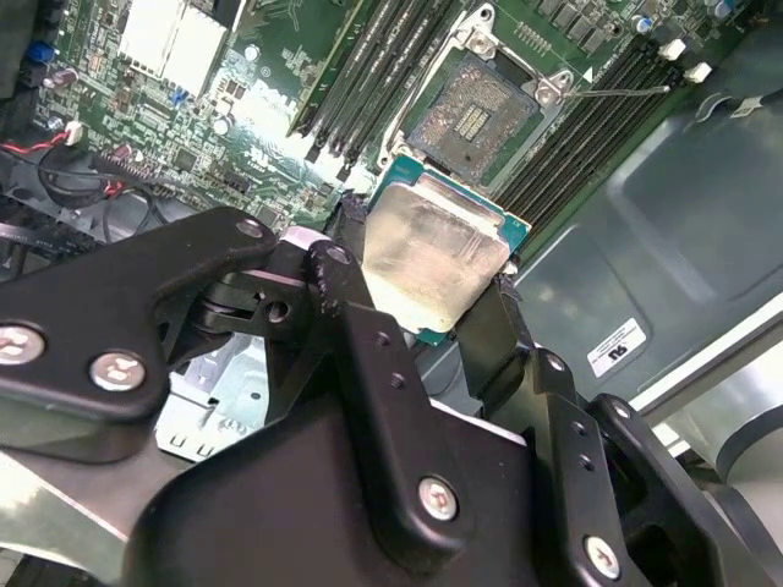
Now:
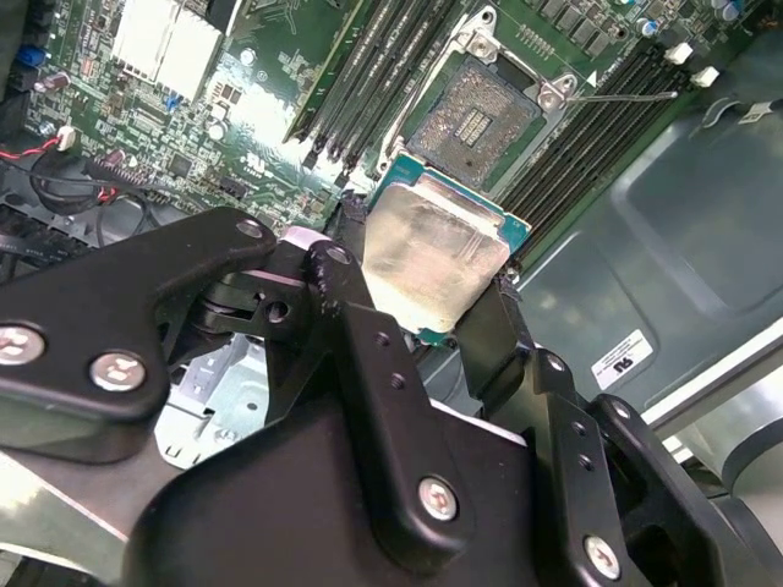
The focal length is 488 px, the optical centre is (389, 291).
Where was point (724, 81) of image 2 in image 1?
[717, 77]
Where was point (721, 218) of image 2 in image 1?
[713, 209]
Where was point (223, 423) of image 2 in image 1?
[227, 413]
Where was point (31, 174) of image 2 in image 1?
[39, 168]
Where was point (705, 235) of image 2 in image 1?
[697, 226]
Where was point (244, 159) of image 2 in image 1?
[247, 154]
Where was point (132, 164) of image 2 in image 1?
[138, 159]
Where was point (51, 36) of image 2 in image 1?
[60, 32]
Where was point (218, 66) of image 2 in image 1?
[223, 62]
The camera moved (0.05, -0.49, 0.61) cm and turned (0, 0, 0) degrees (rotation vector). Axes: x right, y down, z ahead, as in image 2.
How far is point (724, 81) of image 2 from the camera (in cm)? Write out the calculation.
In image 1: (717, 77)
Lens distortion: small
Without the rotation = (717, 77) rotated by (0, 0, 0) degrees = (717, 77)
Disparity in x = 717 - 724 = -7 px, too small to triangulate
Estimated depth ≈ 24.8 cm
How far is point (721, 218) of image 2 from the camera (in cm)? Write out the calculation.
In image 1: (713, 209)
Lens distortion: small
Without the rotation = (713, 209) rotated by (0, 0, 0) degrees = (713, 209)
Disparity in y = 209 - 218 = -9 px, too small to triangulate
Estimated depth ≈ 21.5 cm
